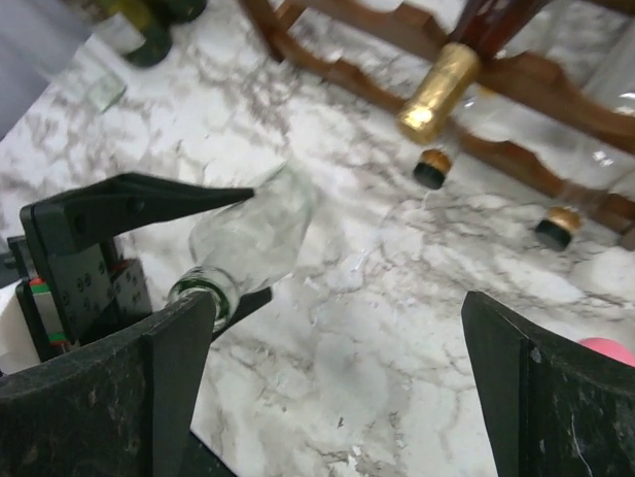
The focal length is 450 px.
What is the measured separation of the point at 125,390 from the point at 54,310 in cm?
12.8

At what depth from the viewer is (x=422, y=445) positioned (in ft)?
1.175

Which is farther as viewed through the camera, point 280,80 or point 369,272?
point 280,80

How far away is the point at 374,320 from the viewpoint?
40.3cm

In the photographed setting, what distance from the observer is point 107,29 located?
0.523 meters

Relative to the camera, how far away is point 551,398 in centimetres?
8.1

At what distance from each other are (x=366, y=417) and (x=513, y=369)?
304 millimetres

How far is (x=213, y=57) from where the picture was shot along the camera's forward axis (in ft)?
1.849

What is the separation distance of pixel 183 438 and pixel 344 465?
0.948 ft

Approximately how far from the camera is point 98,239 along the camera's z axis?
0.207 metres

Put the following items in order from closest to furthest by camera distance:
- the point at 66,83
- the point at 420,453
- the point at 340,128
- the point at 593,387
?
the point at 593,387, the point at 420,453, the point at 340,128, the point at 66,83

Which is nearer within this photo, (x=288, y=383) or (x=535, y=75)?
(x=535, y=75)

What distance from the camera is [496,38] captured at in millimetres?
281

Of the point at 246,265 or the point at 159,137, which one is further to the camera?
the point at 159,137

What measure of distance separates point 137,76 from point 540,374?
2.043 ft

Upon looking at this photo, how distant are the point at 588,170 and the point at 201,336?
0.329m

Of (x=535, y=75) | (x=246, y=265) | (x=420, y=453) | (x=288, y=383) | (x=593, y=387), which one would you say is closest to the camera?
(x=593, y=387)

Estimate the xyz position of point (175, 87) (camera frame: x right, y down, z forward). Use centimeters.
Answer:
(-17.4, -18.7, 56.8)

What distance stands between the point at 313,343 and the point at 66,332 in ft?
0.796

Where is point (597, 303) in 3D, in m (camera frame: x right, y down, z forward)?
(0.232, 0.054, 0.348)

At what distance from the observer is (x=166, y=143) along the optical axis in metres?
0.544

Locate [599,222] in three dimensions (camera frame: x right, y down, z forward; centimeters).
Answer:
(24.1, -1.4, 36.0)

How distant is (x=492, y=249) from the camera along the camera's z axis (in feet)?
1.274
